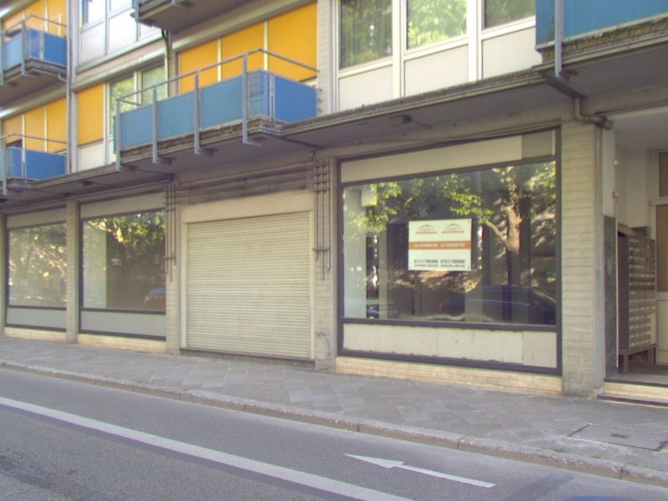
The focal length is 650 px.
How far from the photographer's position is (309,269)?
10.9 meters

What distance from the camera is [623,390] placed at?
26.0ft

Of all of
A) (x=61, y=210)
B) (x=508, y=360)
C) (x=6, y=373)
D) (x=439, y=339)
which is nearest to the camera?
(x=508, y=360)

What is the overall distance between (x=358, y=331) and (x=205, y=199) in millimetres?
4293

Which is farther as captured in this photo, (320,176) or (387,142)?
(320,176)

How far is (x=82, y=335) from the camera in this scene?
1521cm

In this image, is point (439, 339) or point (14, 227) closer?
point (439, 339)

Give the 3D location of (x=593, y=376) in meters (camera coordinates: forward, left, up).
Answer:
(7.85, -3.06, -1.46)

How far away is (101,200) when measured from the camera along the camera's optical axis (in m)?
14.9

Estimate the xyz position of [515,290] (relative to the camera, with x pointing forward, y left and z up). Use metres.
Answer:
(16.57, -4.54, -0.98)

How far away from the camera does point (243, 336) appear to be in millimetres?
11777

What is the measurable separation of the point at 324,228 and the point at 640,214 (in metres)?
4.70

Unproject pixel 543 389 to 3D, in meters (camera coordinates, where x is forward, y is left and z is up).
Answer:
(8.31, -2.64, -1.71)

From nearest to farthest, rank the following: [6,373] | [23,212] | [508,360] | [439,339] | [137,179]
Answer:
[508,360] < [439,339] < [6,373] < [137,179] < [23,212]

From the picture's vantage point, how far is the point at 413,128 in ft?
31.2

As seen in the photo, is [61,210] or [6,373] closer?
[6,373]

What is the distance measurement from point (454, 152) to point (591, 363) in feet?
10.8

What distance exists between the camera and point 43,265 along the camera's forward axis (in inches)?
745

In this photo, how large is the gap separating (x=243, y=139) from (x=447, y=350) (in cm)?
424

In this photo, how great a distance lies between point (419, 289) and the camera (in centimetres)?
2062

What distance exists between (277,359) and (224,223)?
273 cm

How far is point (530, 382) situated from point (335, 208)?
156 inches

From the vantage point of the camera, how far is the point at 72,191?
589 inches
